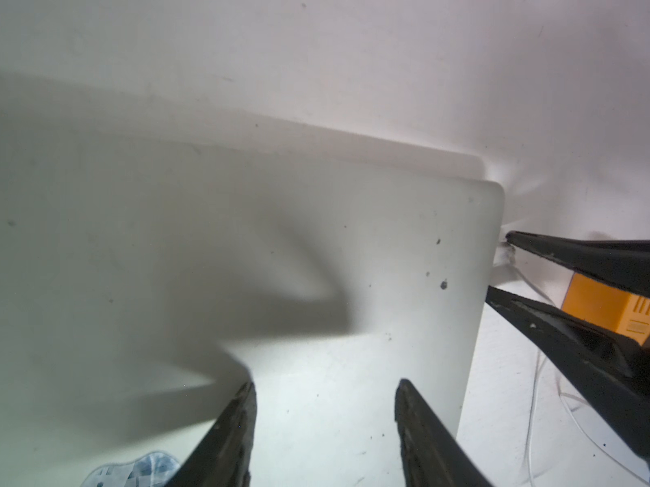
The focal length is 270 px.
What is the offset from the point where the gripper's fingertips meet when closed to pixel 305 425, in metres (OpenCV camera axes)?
(-0.009, 0.019, 0.015)

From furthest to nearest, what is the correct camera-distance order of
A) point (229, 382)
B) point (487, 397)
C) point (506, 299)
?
1. point (487, 397)
2. point (506, 299)
3. point (229, 382)

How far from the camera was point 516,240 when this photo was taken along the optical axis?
5.82 inches

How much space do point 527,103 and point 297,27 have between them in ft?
0.391

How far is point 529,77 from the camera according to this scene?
13.1 cm

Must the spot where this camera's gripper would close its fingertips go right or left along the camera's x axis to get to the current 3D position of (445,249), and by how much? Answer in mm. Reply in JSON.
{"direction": "right", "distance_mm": 51}

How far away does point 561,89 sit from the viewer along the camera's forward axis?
14.1 centimetres

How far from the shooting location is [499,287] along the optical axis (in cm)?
15.7

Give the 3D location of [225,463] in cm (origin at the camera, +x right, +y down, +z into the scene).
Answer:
(-2.4, 5.0, 6.8)

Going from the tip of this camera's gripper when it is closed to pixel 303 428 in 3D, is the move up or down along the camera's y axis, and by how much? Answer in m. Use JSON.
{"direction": "down", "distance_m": 0.020}

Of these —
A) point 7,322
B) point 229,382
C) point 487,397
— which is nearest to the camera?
point 7,322

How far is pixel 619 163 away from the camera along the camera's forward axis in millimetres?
177

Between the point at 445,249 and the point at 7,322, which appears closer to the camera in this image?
the point at 7,322

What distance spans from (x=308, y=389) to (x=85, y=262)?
0.082 metres

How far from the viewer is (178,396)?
0.293 feet

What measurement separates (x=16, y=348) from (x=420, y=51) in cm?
15.5

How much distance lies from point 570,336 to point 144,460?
181 millimetres

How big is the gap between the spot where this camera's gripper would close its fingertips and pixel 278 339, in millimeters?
25

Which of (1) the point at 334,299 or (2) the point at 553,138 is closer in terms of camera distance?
(1) the point at 334,299

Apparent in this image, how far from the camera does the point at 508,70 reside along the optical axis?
125mm

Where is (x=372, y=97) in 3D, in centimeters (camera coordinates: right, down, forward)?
(1.8, -5.2, 10.2)

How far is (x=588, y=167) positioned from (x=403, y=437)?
188 mm

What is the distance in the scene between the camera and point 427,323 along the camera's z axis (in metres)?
0.125

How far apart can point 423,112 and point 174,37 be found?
91mm

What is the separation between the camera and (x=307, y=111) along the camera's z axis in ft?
0.311

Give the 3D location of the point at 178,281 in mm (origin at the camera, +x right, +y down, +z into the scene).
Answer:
(-43, 11, 82)

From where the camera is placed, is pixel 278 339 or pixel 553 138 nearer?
pixel 278 339
